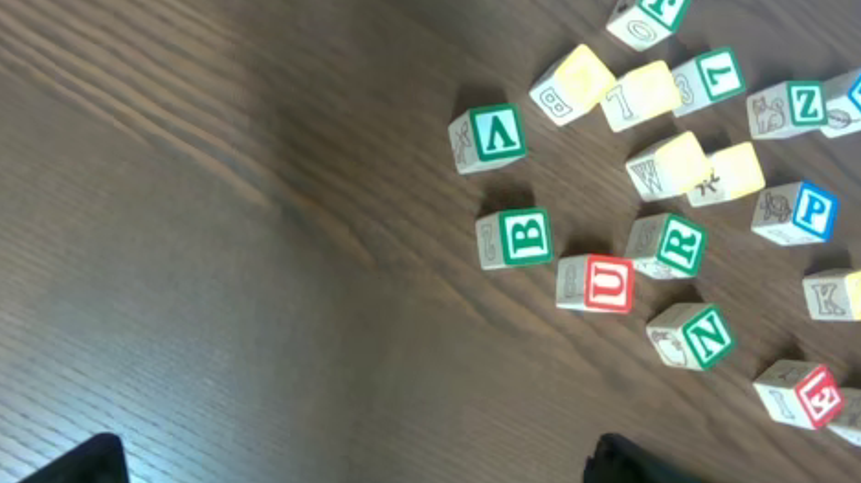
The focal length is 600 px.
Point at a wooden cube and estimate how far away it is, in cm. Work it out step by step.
Location: (485, 129)
Edges: (451, 145), (521, 131)
Size in the image = √((521 − 451)² + (145 − 131)²) = 71 px
Physical size ≈ 4.0 cm
Depth = focal length × physical size ÷ size in the image = 600 × 4.0 ÷ 71 = 33.8 cm
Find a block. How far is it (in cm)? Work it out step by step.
Location: (795, 213)
Edges: (794, 184), (794, 245)
Size in the image = 245 − 184 = 61 px
Physical size ≈ 4.0 cm
Depth = focal length × physical size ÷ size in the image = 600 × 4.0 ÷ 61 = 39.3 cm
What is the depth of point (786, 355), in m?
0.39
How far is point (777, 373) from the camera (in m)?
0.38
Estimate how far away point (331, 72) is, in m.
0.34
